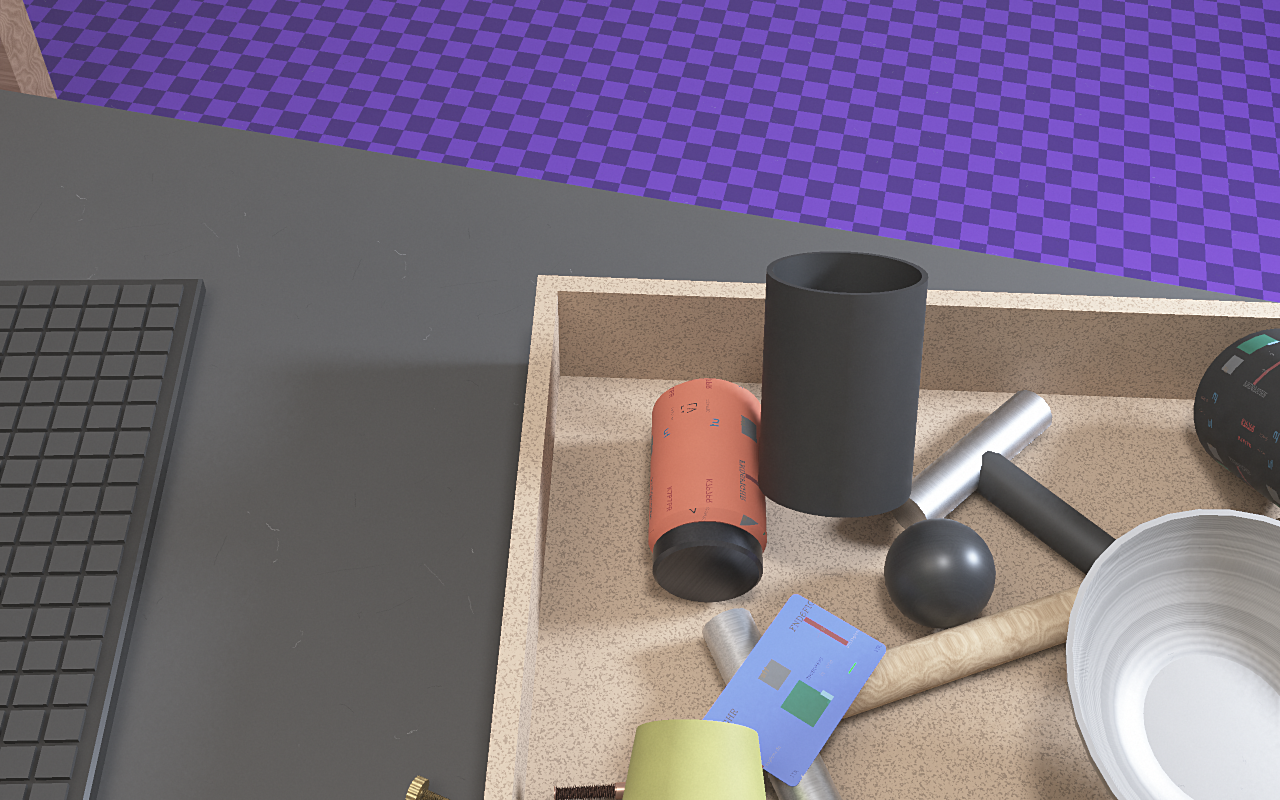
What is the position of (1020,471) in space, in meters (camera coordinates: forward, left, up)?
(0.795, -0.208, -0.039)

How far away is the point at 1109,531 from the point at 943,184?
1.223 metres

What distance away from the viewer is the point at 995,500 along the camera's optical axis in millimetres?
796

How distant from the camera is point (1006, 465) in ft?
2.612

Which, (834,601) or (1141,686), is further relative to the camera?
(834,601)

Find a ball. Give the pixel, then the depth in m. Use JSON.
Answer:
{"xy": [939, 573], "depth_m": 0.717}

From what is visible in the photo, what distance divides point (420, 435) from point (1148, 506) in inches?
16.20

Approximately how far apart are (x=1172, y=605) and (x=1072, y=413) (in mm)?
192

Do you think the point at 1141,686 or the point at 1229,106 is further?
the point at 1229,106

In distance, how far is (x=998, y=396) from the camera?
2.826ft

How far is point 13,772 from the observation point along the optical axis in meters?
0.680

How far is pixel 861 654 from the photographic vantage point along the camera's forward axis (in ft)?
2.326

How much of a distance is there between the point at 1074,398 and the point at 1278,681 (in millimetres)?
229

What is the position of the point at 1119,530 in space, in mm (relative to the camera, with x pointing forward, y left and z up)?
(801, -263, -72)

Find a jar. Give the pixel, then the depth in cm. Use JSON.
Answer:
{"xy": [706, 491], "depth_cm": 73.6}

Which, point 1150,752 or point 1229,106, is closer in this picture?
point 1150,752

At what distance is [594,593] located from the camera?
76.7 cm

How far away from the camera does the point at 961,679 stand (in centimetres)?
74.0

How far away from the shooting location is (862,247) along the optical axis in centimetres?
94.4
